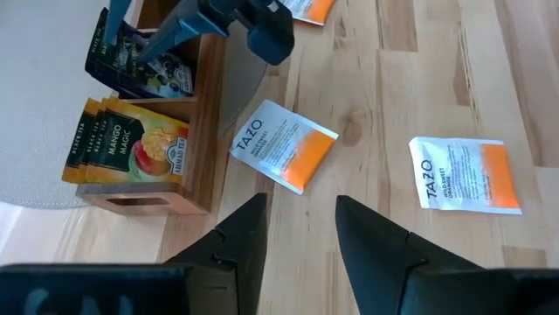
Point (237, 240) lies at roughly 0.068 meters from the camera.
The estimated distance from point (501, 166) to point (62, 42) is 0.480 meters.
Of point (8, 184) and point (91, 149), the camera is closer to point (91, 149).
When point (534, 136) and point (62, 42) are compared by distance to the camera, the closer is point (534, 136).
Out of point (501, 166) and point (449, 61), closest to the camera is point (501, 166).
Taking depth into account, point (449, 61) and point (8, 184) are 0.449 meters apart.
A straight line from point (91, 149) to point (534, 136) would be 0.367 meters long.
